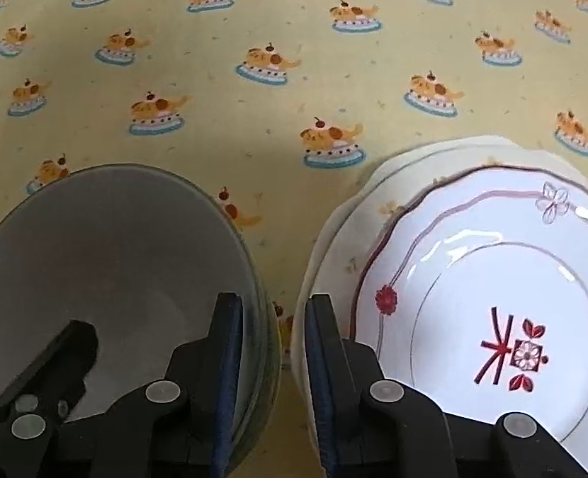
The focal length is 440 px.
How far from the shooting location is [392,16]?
0.30 metres

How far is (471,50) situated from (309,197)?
17.6 centimetres

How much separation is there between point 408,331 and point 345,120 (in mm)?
139

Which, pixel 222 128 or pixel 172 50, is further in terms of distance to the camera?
pixel 172 50

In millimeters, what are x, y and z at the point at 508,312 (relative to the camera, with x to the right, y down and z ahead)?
(110, 39, 203)

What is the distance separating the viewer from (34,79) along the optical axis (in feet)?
0.92

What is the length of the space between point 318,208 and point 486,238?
95 millimetres

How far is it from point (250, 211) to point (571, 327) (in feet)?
0.63

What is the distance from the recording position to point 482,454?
0.07 metres

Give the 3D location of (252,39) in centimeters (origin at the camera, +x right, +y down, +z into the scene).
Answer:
(-2.9, -14.3, 28.9)

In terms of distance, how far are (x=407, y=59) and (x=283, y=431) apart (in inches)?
9.98

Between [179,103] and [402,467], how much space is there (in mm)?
260

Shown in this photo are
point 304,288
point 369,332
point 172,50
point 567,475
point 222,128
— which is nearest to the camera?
point 567,475

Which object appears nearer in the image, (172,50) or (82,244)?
(82,244)

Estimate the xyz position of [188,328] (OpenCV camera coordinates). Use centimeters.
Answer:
(-3.7, 3.2, 15.0)

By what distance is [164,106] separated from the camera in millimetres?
270

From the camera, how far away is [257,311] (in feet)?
0.42

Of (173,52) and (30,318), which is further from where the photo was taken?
(173,52)

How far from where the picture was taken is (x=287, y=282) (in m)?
0.23

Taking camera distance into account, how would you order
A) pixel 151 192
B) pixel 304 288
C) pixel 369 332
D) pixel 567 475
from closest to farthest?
pixel 567 475, pixel 151 192, pixel 369 332, pixel 304 288

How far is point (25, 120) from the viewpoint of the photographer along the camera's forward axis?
0.27m

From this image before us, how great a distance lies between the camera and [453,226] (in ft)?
0.66

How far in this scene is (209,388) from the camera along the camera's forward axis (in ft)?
0.28
